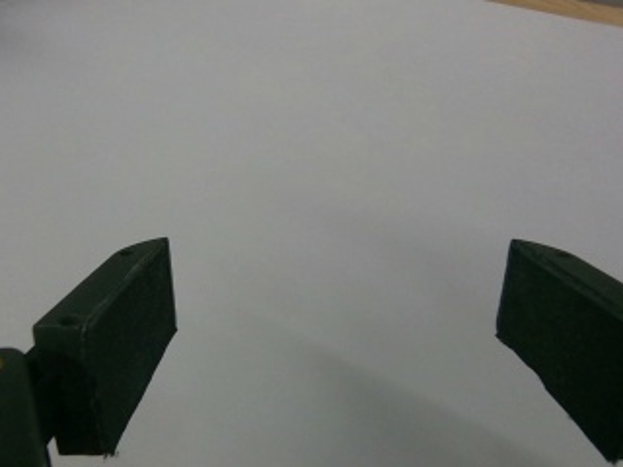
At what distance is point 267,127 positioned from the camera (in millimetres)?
229

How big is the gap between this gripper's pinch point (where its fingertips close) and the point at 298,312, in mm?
50

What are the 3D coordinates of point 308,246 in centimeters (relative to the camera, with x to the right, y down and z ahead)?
(-0.1, 0.5, 17.6)

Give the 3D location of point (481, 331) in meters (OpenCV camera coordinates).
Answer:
(0.061, 0.035, 0.153)

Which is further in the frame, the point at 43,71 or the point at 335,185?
the point at 43,71

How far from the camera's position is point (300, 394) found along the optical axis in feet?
0.448

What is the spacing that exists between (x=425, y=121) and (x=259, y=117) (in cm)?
9.2

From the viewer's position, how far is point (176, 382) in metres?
0.137

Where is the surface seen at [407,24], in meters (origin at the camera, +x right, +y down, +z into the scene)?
(0.072, -0.156, 0.315)

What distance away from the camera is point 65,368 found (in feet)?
0.201

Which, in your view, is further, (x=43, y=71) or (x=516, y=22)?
(x=516, y=22)

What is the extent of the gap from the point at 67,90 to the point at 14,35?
0.320 ft

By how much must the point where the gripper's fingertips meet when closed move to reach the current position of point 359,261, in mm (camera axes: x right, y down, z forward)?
(14, 5, 59)

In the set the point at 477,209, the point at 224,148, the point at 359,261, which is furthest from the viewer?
the point at 224,148

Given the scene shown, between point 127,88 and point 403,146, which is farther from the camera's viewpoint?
point 127,88

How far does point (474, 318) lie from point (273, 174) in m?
0.109

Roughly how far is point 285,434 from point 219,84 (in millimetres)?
205

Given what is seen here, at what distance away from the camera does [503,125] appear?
235 mm

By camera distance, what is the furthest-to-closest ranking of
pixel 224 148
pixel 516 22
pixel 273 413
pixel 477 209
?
pixel 516 22, pixel 224 148, pixel 477 209, pixel 273 413

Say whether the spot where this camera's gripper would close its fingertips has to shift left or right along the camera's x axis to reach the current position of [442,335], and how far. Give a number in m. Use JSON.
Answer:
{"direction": "right", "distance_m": 0.041}

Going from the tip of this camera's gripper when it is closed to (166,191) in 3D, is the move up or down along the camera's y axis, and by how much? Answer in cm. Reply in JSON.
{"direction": "up", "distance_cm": 2.6}

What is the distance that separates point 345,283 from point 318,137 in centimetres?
9.2

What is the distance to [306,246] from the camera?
6.94 inches

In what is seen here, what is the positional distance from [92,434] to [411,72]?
0.864 feet

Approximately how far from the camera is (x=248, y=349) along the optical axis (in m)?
0.146

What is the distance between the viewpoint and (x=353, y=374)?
0.463 ft

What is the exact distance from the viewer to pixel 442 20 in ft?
1.055
